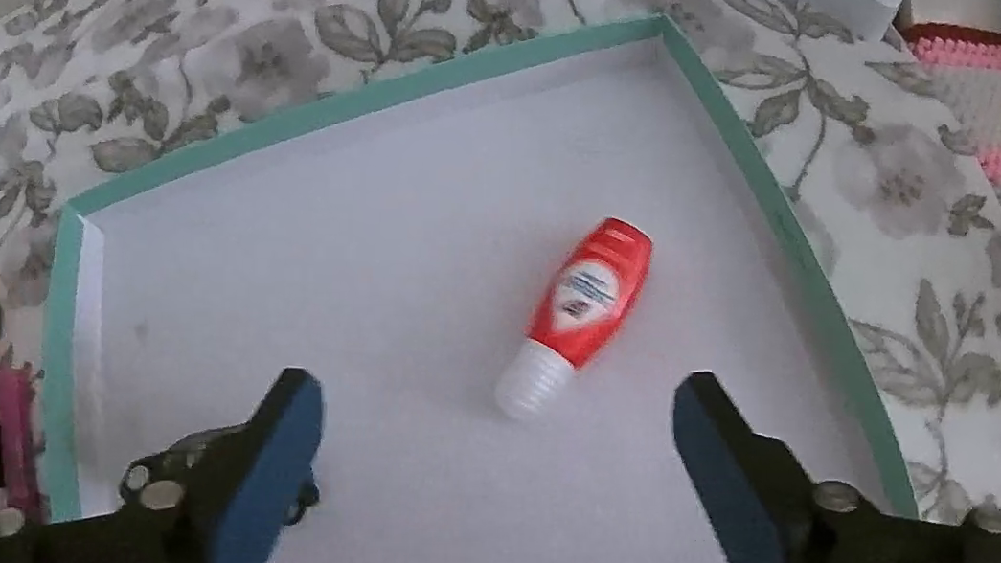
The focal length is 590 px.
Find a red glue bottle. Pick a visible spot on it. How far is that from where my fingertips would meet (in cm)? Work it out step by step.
Where the fingertips would meet: pixel (497, 381), depth ≈ 12.9 cm
Red glue bottle: pixel (602, 277), depth ≈ 19.6 cm
Forward = object depth - fingertip depth = 19.6 - 12.9 = 6.7 cm
Right of the fingertips ≈ 3.6 cm
Down from the fingertips ≈ -1.7 cm
Total distance = √(forward² + right² + down²) = √(6.7² + 3.6² + (-1.7)²) = 7.8 cm
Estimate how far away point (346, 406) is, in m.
0.20
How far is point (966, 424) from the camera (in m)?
0.17
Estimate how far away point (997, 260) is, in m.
0.20
